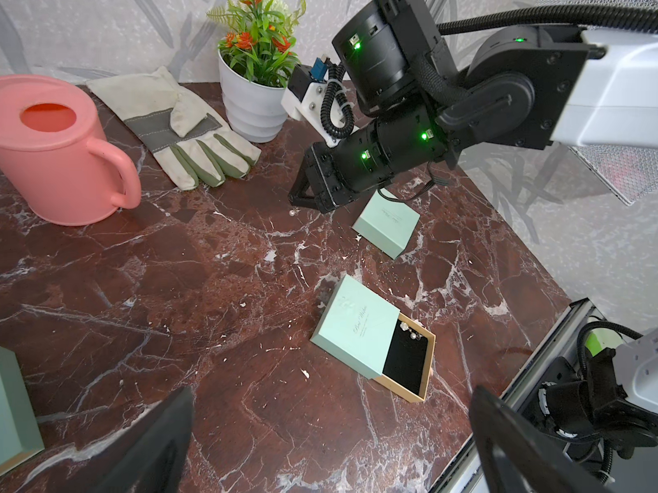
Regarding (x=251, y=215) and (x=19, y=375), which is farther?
(x=251, y=215)

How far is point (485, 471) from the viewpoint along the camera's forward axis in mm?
86

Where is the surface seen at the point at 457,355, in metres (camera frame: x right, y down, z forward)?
(0.203, 0.161, 0.435)

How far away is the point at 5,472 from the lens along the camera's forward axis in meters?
0.23

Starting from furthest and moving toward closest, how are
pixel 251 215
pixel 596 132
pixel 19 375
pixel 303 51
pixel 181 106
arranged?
pixel 303 51
pixel 181 106
pixel 251 215
pixel 19 375
pixel 596 132

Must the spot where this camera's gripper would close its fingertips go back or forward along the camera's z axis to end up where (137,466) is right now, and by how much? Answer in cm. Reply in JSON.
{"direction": "back", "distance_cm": 2.6}

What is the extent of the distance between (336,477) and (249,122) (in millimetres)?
480

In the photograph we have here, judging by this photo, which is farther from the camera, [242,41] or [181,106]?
[181,106]

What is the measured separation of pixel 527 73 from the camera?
6.87 inches

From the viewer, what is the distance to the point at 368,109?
0.803 feet

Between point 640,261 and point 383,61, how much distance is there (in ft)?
2.23

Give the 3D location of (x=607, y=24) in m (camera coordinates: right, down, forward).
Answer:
(0.176, -0.132, 0.173)

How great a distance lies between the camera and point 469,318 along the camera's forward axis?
0.48 m

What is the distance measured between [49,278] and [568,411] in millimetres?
681

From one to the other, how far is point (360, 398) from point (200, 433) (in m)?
0.19

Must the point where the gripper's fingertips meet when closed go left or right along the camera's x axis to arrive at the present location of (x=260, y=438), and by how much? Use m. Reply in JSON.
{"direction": "left", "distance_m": 0.074}

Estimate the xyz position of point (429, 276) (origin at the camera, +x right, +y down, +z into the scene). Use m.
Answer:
(0.179, 0.050, 0.494)

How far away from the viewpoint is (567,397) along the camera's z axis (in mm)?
397

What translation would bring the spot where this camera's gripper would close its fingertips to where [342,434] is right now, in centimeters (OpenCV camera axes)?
(1.5, 15.6, 23.0)

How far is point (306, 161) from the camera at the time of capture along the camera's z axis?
11.15 inches

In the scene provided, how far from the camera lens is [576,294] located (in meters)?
0.64

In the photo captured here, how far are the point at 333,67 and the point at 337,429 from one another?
1.243 feet

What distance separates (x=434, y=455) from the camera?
349mm

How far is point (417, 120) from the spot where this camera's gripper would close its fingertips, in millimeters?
212

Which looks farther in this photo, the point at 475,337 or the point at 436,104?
the point at 475,337

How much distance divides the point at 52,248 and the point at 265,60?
1.129 feet

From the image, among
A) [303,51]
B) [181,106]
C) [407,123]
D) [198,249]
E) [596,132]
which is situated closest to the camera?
[596,132]
